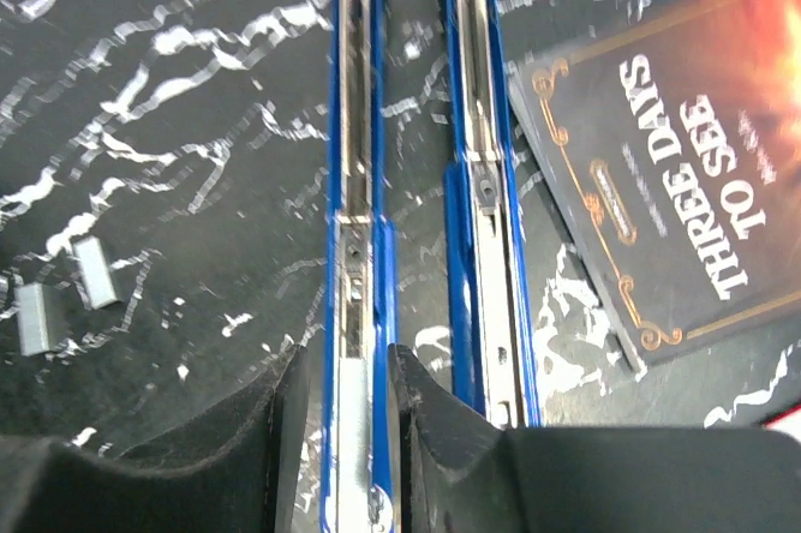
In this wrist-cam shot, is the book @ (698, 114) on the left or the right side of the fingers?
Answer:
Right.
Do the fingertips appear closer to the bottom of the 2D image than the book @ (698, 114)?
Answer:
Yes.
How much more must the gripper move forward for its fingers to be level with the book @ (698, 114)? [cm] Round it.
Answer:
Around 12 centimeters.
